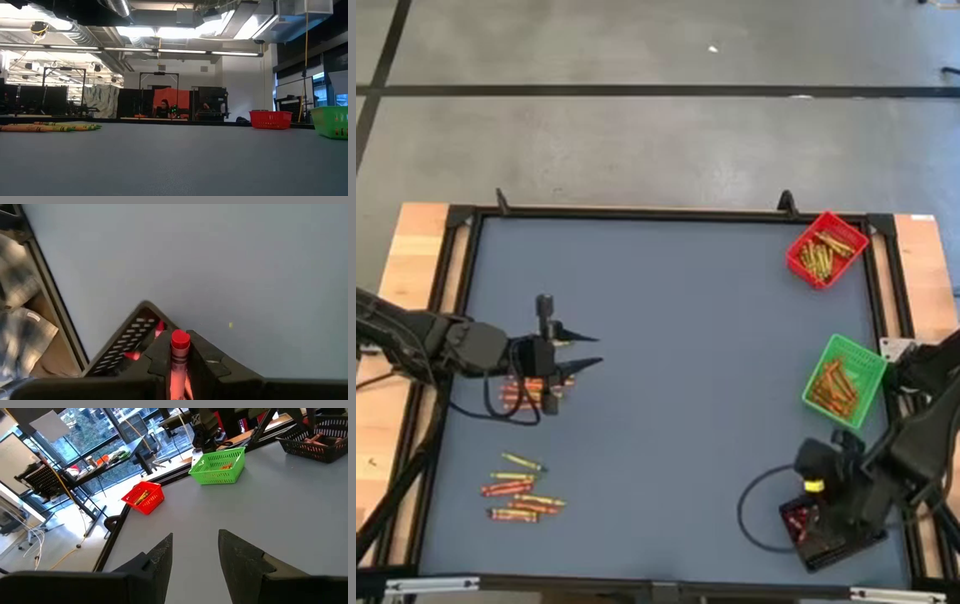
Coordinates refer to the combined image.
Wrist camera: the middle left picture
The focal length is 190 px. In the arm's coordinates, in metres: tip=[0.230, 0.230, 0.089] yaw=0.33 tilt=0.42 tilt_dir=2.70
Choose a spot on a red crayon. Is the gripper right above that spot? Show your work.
Red crayon: pixel (179, 356)
Going straight down, the gripper lands at: (199, 319)
Error right in the image: about 0.004 m
Error up in the image: about -0.004 m
Image right, in the arm's axes = (cos(yaw), sin(yaw)) = (cos(0.33), sin(0.33)) = (0.946, 0.324)
Image up, in the arm's axes = (-sin(yaw), cos(yaw)) = (-0.324, 0.946)
Move = error right * image right + error up * image up = 0.004 * (0.946, 0.324) + (-0.004) * (-0.324, 0.946) = (0.005, -0.002) m
Goal = tip + move = (0.230, 0.230) + (0.005, -0.002) = (0.235, 0.228) m
Distance to move = sqrt(0.005^2 + (-0.002)^2) = 0.005 m
Lined up (within 0.02 m)? 0.005 < 0.02, so yes
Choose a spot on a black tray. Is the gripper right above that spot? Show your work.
Black tray: pixel (122, 343)
Going straight down, the gripper lands at: (199, 319)
Error right in the image: about -0.065 m
Error up in the image: about -0.020 m
Image right, in the arm's axes = (cos(yaw), sin(yaw)) = (cos(0.33), sin(0.33)) = (0.946, 0.324)
Image up, in the arm's axes = (-sin(yaw), cos(yaw)) = (-0.324, 0.946)
Move = error right * image right + error up * image up = -0.065 * (0.946, 0.324) + (-0.020) * (-0.324, 0.946) = (-0.055, -0.040) m
Goal = tip + move = (0.230, 0.230) + (-0.055, -0.040) = (0.175, 0.190) m
Distance to move = sqrt((-0.055)^2 + (-0.040)^2) = 0.068 m
Lined up (within 0.02 m)? 0.068 >= 0.02, so no
